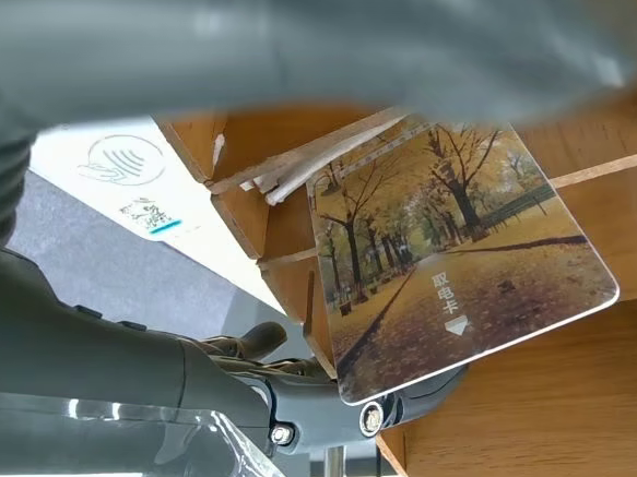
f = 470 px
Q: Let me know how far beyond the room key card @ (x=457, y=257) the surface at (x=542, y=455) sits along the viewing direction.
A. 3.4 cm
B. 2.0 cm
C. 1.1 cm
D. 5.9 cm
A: D
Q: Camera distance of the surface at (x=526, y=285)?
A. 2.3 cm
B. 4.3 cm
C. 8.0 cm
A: C
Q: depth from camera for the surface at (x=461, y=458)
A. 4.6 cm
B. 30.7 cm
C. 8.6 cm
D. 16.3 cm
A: D
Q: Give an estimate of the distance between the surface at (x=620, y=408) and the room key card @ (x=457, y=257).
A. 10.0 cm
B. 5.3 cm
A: A
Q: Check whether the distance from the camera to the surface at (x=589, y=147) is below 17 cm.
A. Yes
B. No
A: A
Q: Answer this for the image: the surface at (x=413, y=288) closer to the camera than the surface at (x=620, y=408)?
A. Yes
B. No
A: A
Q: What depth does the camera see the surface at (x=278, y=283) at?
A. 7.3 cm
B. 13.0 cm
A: B
